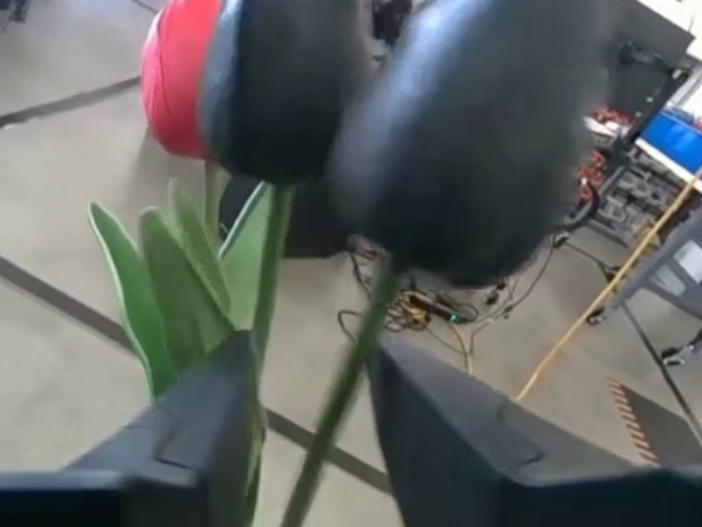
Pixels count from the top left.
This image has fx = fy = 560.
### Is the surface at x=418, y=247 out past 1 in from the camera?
Yes.

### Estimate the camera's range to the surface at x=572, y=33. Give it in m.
The camera is 0.072 m from the surface at x=572, y=33.

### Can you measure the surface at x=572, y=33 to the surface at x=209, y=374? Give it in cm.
I'd say 6.6 cm.

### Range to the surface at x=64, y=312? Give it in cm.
Roughly 149.5 cm.

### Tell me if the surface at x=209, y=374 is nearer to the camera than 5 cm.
No.

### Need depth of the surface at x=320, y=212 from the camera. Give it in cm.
It's about 231.2 cm away.

